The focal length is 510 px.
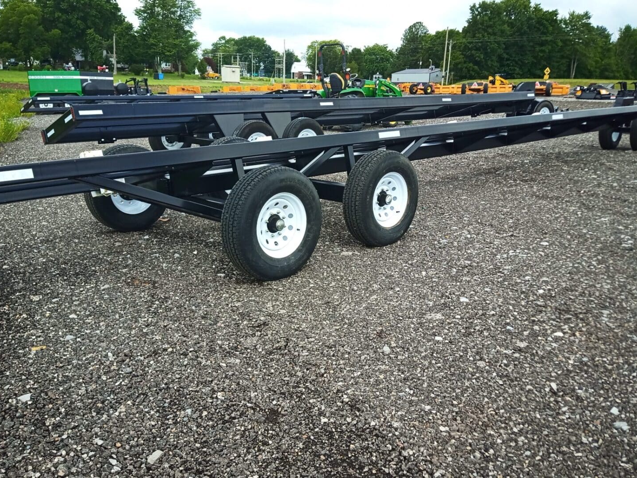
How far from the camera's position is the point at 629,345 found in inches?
115

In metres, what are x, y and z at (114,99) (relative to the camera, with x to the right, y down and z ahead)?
(-3.64, -2.48, 8.96)

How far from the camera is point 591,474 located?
6.57 ft

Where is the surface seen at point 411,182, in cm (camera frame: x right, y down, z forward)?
(80, -49, 445)

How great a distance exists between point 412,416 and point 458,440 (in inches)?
8.7

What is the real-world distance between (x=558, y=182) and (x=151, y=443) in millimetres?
6527

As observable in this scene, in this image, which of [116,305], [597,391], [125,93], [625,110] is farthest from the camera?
[125,93]

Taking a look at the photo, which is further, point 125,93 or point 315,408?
point 125,93

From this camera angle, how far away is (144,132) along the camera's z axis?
7.21 metres

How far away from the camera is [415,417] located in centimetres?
230

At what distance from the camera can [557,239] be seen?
4730mm

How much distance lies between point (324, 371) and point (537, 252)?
2600 millimetres

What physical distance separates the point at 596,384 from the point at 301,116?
22.1ft

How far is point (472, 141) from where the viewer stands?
6.33 meters

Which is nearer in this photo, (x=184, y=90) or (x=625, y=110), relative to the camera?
(x=625, y=110)

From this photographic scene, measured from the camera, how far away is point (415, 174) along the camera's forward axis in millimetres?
4412

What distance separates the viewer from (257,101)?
6802mm

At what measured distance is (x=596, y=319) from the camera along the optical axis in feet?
10.6

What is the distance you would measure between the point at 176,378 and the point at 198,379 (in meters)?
0.11

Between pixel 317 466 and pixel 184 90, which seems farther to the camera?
pixel 184 90

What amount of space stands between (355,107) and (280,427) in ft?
20.9

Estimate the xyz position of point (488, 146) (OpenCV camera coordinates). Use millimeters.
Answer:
(2171, -1187, 6639)

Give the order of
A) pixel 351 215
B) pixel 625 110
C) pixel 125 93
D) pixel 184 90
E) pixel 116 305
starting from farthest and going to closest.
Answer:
pixel 184 90
pixel 125 93
pixel 625 110
pixel 351 215
pixel 116 305
